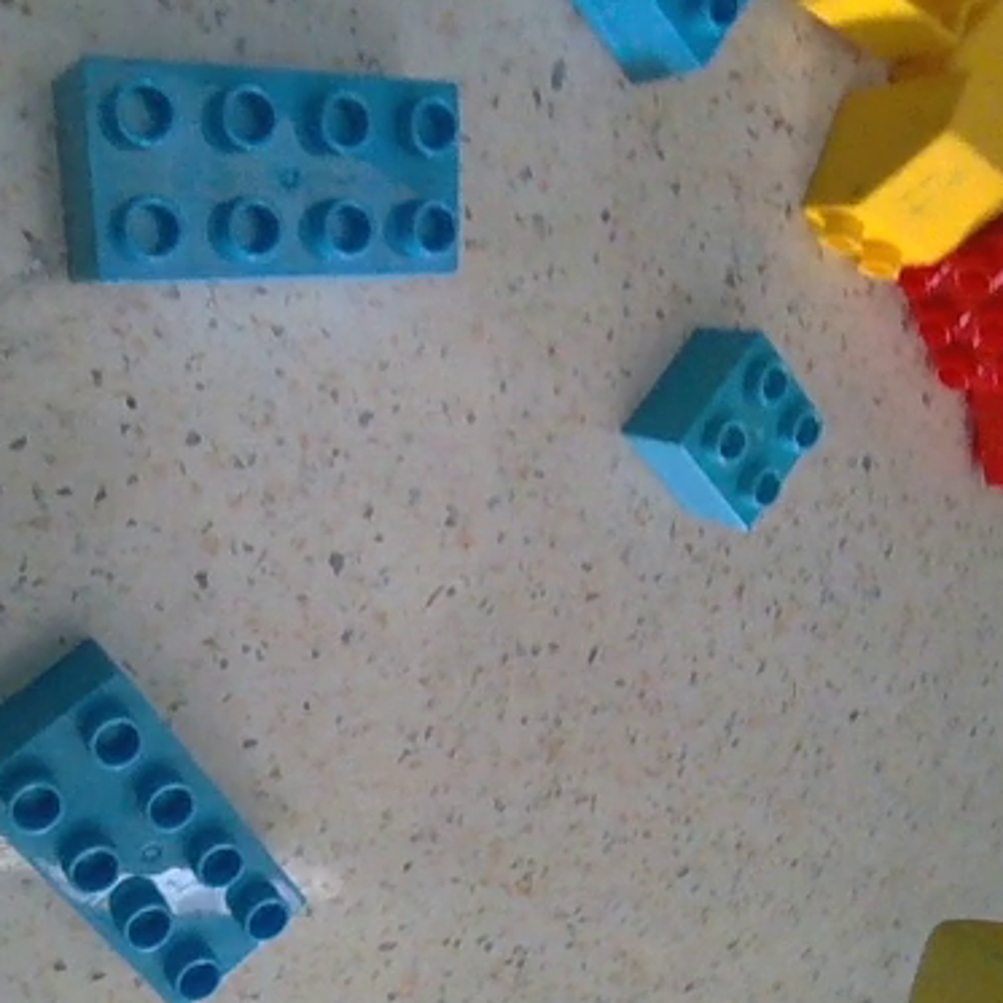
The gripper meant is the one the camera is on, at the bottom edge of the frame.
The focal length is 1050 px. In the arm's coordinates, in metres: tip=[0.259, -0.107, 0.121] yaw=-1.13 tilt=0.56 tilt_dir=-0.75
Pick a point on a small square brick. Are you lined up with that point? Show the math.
Small square brick: pixel (724, 428)
Spot straight below the gripper: (95, 649)
Gap right in the picture ≈ 0.129 m
Gap up in the picture ≈ 0.031 m
Picture right, in the arm's axes = (cos(yaw), sin(yaw)) = (cos(-1.13), sin(-1.13)) = (0.427, -0.904)
Picture up, in the arm's axes = (-sin(yaw), cos(yaw)) = (0.904, 0.427)
Move = gap right × picture right + gap up × picture up = 0.129 × (0.427, -0.904) + 0.031 × (0.904, 0.427) = (0.083, -0.103) m
New position = tip + move = (0.259, -0.107) + (0.083, -0.103) = (0.342, -0.210) m
Distance to move = √(0.083² + (-0.103)²) = 0.132 m
Lined up (within 0.02 m)? 0.132 ≥ 0.02, so no
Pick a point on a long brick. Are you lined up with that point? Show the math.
Long brick: pixel (259, 168)
Spot straight below the gripper: (95, 649)
Gap right in the picture ≈ 0.029 m
Gap up in the picture ≈ 0.077 m
Picture right, in the arm's axes = (cos(yaw), sin(yaw)) = (cos(-1.13), sin(-1.13)) = (0.427, -0.904)
Picture up, in the arm's axes = (-sin(yaw), cos(yaw)) = (0.904, 0.427)
Move = gap right × picture right + gap up × picture up = 0.029 × (0.427, -0.904) + 0.077 × (0.904, 0.427) = (0.082, 0.007) m
New position = tip + move = (0.259, -0.107) + (0.082, 0.007) = (0.341, -0.100) m
Distance to move = √(0.082² + 0.007²) = 0.082 m
Lined up (within 0.02 m)? 0.082 ≥ 0.02, so no
